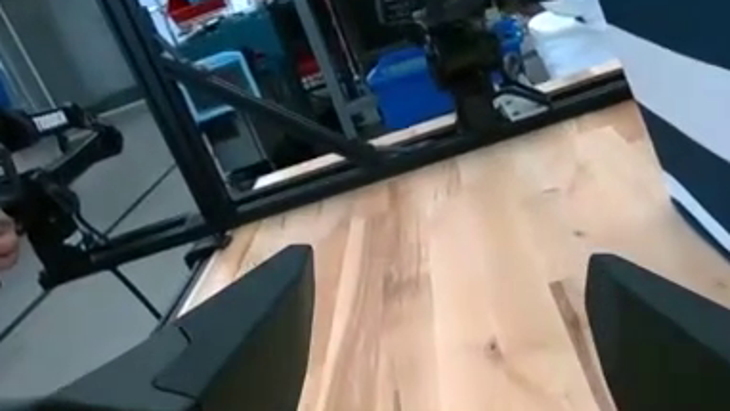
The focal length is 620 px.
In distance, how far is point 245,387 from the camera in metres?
0.071

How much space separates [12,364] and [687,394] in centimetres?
298.3

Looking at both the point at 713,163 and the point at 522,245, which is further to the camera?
the point at 522,245

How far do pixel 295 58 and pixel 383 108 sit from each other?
2.180ft

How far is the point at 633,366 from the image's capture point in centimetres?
8.9

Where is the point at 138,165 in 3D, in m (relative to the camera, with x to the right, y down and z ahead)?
(-1.784, -0.324, 4.984)

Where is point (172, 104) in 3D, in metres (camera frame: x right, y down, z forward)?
(-0.235, -0.125, 0.769)

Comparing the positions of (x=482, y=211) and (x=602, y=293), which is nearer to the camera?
(x=602, y=293)

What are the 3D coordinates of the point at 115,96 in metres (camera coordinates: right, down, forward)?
(-2.077, -0.916, 5.239)

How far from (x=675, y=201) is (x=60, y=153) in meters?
0.754

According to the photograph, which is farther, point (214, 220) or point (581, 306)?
point (214, 220)

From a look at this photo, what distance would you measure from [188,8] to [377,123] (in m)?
1.002

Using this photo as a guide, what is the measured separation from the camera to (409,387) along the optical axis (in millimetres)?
420

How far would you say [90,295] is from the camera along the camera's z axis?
2969mm

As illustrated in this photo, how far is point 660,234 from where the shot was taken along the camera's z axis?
18.26 inches

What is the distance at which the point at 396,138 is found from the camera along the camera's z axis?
910 mm

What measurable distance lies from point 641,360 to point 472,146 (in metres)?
0.692

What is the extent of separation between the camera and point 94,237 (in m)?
0.916

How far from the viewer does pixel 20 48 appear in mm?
4964

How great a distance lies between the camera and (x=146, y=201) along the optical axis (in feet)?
13.102

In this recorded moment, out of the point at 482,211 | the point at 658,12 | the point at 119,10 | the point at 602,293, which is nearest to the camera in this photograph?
the point at 602,293

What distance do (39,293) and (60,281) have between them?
2.703 metres

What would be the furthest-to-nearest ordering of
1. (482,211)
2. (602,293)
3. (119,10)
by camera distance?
(119,10)
(482,211)
(602,293)
